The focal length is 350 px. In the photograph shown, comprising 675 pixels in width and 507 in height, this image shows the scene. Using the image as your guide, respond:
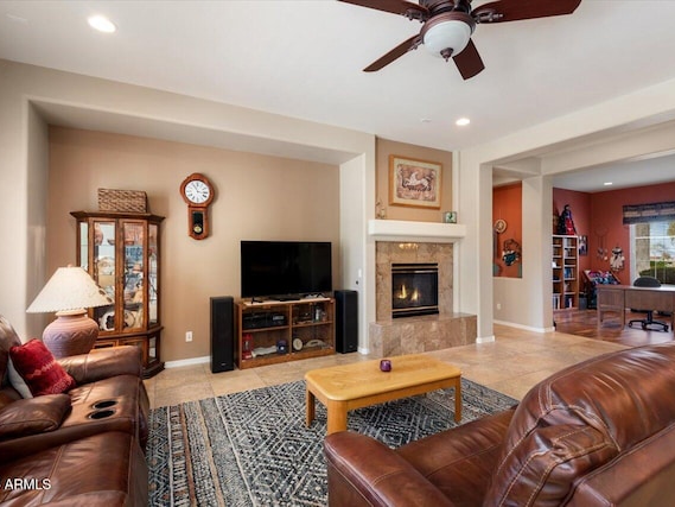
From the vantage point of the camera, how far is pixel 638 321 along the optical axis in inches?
246

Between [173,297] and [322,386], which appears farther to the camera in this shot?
[173,297]

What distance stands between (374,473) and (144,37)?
3097 mm

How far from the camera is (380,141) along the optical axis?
4732 mm

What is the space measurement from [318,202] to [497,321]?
4205 mm

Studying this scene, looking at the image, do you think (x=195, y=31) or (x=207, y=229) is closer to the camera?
(x=195, y=31)

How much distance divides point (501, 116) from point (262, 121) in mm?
2710

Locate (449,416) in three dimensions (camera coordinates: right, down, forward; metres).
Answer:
(0.88, 1.28, 2.72)

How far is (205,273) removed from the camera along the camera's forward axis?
4.19 metres

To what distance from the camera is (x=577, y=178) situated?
709 cm

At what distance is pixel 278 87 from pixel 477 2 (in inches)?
71.7

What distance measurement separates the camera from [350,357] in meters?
4.38

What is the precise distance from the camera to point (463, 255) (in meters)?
5.24

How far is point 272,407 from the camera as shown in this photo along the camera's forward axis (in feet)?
9.55

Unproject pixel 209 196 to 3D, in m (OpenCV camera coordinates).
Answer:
(-1.49, -0.67, 4.12)

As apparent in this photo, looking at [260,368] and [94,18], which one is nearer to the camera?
[94,18]

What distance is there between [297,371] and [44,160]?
3.25 m

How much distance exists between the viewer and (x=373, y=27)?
2.43 meters

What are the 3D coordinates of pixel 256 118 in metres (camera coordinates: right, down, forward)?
(-0.87, -1.46, 3.80)

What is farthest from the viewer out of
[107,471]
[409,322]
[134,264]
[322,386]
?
[409,322]

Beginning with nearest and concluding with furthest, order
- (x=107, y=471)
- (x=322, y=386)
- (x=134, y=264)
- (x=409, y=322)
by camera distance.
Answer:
(x=107, y=471), (x=322, y=386), (x=134, y=264), (x=409, y=322)

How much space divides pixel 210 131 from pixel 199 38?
1.16 meters

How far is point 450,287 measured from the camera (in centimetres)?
528
